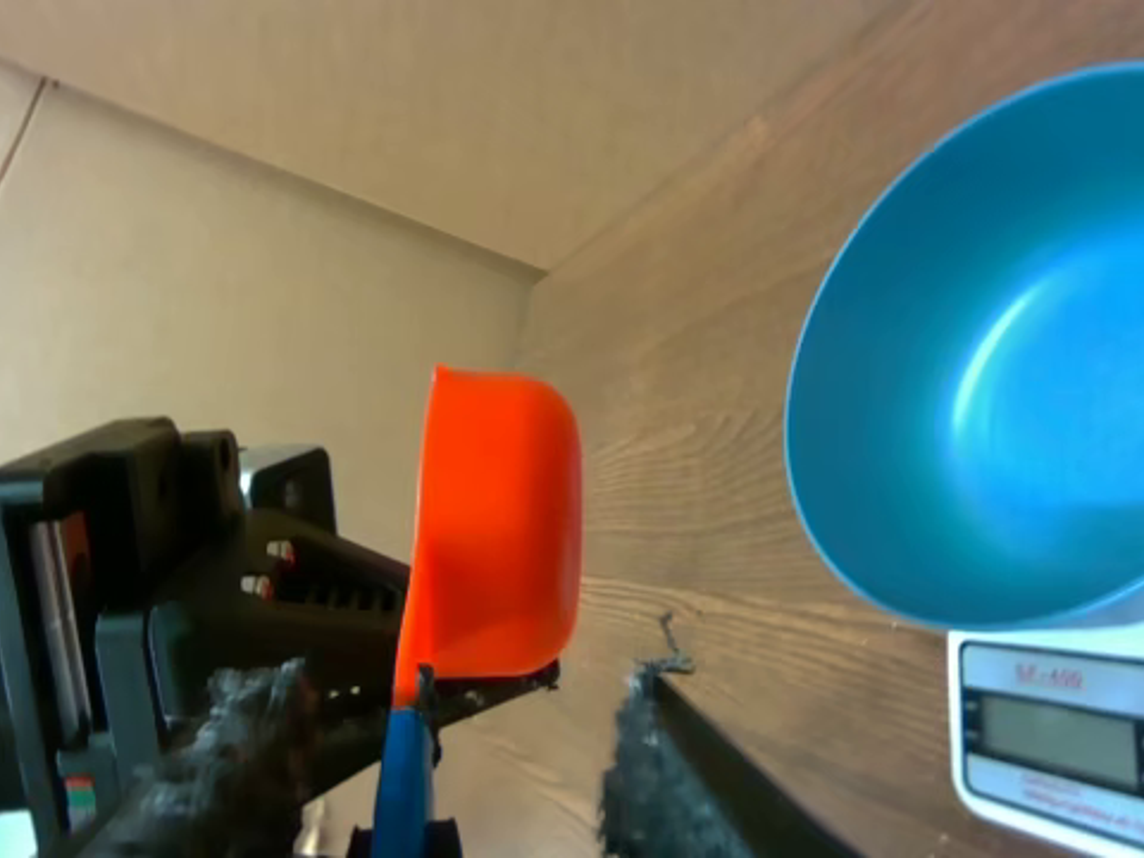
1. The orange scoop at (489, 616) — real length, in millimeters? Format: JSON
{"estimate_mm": 54}
